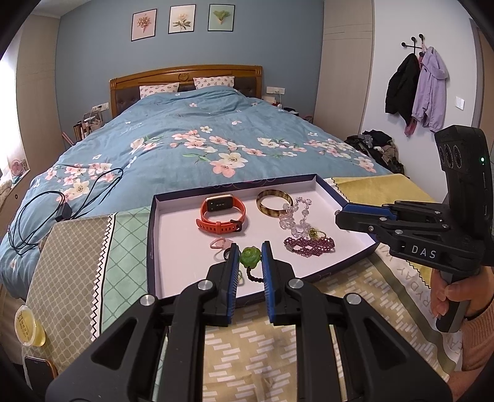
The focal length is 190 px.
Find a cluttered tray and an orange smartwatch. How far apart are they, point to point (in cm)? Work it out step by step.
Cluttered tray: at (181, 254), depth ≈ 22.4 cm
Orange smartwatch: at (218, 203), depth ≈ 28.7 cm
Gap across the image ≈ 7.6 cm
Depth gap = 28.7 - 22.4 = 6.3 cm
Distance = sqrt(gap across the image^2 + depth gap^2) = sqrt(7.6^2 + 6.3^2) = 9.9 cm
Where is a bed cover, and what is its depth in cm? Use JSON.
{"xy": [213, 136], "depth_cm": 79.3}
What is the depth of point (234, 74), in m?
1.827
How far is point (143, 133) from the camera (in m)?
0.763
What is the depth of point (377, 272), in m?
0.210
